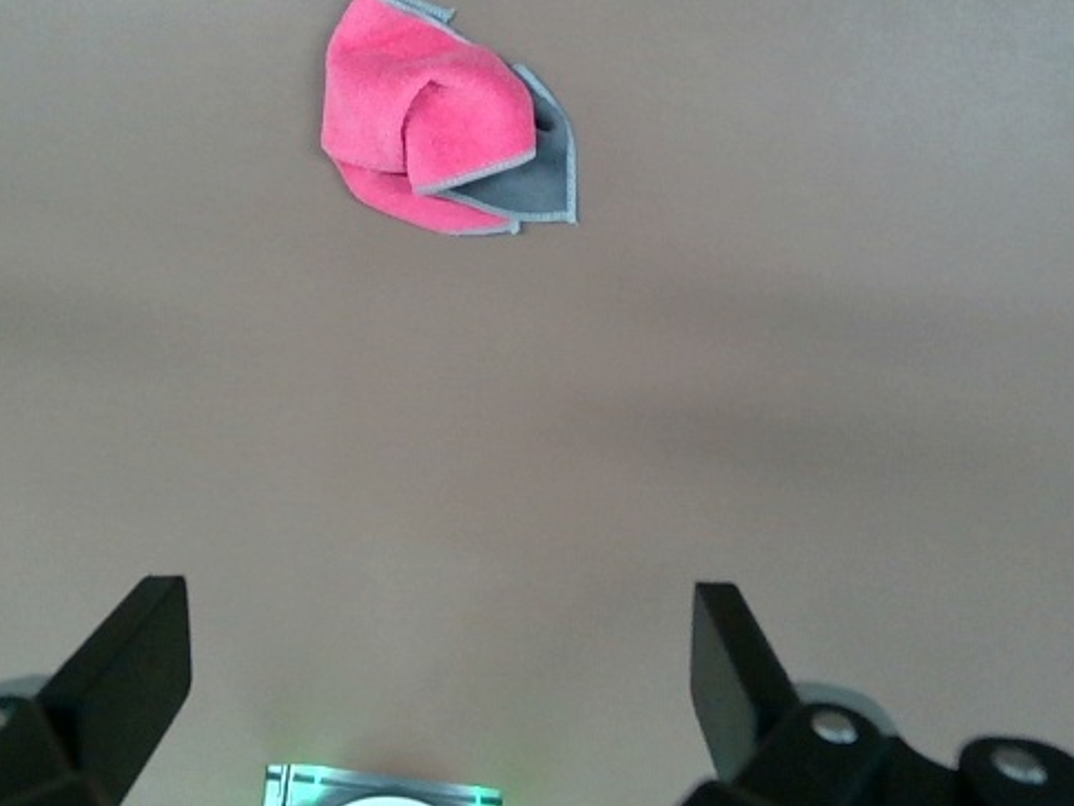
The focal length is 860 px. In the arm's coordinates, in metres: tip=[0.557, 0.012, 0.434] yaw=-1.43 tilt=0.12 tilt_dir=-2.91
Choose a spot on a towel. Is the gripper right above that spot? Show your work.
Towel: at (448, 138)
Going straight down, the gripper lands at: (476, 228)
Gap right in the image ≈ -0.015 m
Gap up in the image ≈ 0.063 m
Image right, in the arm's axes = (cos(yaw), sin(yaw)) = (cos(-1.43), sin(-1.43)) = (0.140, -0.990)
Image up, in the arm's axes = (-sin(yaw), cos(yaw)) = (0.990, 0.140)
Move = gap right × image right + gap up × image up = -0.015 × (0.140, -0.990) + 0.063 × (0.990, 0.140) = (0.060, 0.024) m
Goal = tip + move = (0.557, 0.012) + (0.060, 0.024) = (0.617, 0.036) m
Length of the move = √(0.060² + 0.024²) = 0.065 m
Lined up (within 0.02 m)? 0.065 ≥ 0.02, so no
